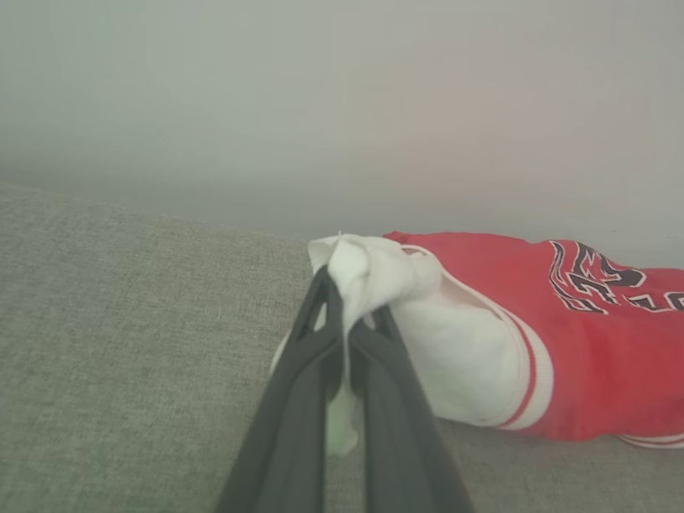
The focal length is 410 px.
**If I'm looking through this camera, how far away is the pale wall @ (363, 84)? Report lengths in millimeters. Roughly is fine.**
~322 mm

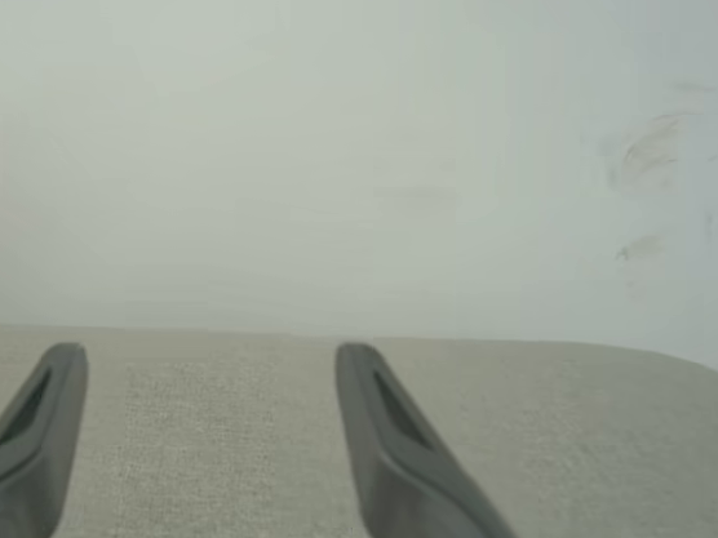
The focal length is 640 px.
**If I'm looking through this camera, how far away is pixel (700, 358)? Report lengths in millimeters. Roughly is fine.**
~736 mm

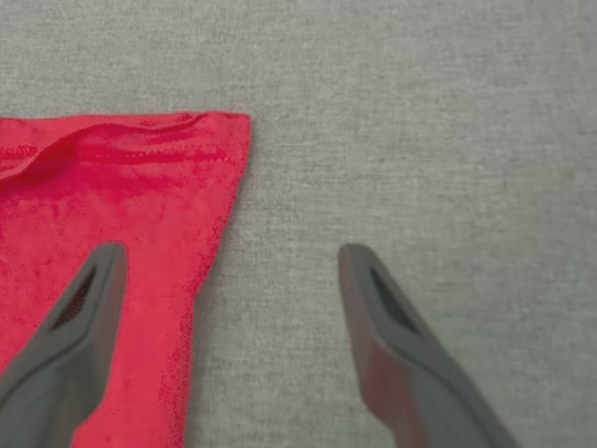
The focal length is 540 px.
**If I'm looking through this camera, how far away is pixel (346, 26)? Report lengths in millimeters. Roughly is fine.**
~218 mm

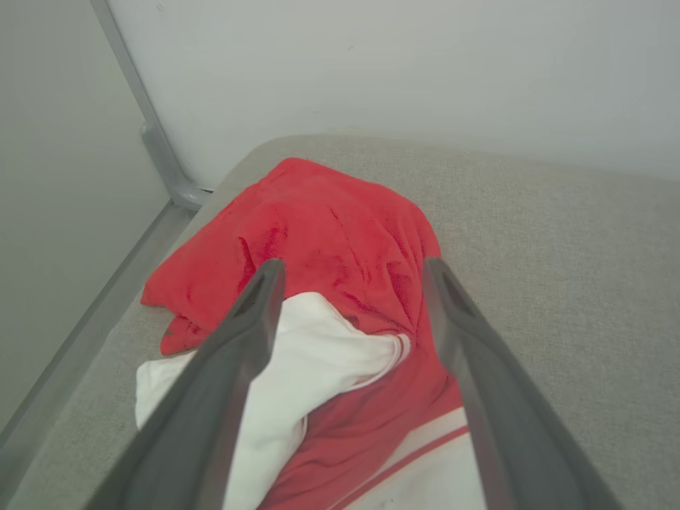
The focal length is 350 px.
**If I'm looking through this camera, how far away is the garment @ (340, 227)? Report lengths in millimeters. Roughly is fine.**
~233 mm

